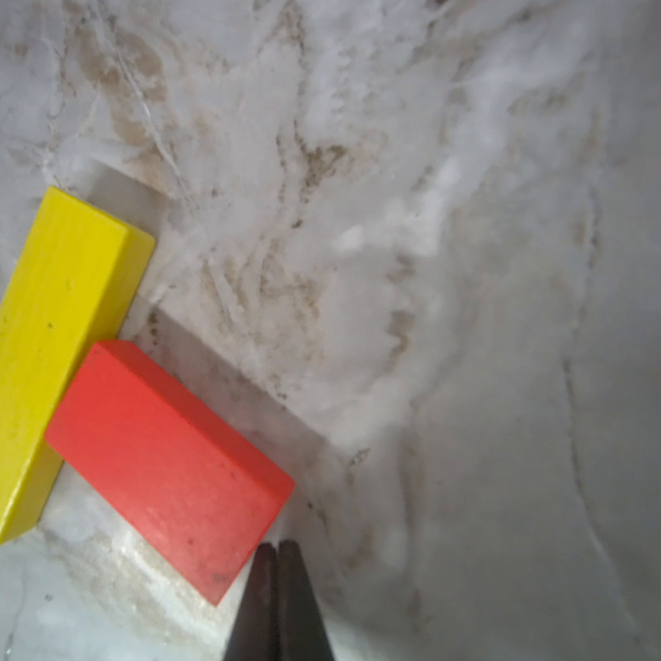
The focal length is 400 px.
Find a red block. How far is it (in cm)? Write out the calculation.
Location: (193, 485)
Opposite edges: (70, 386), (256, 545)
Size in the image = √((256 - 70)² + (545 - 386)²) = 245 px
Real size ≈ 5.9 cm
Distance from the camera = focal length × real size / size in the image = 400 × 5.9 / 245 = 9.6 cm
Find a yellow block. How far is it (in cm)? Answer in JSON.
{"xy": [83, 261], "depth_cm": 10.4}
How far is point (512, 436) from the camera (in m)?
0.091
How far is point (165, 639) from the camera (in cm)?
11.0
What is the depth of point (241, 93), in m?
0.110
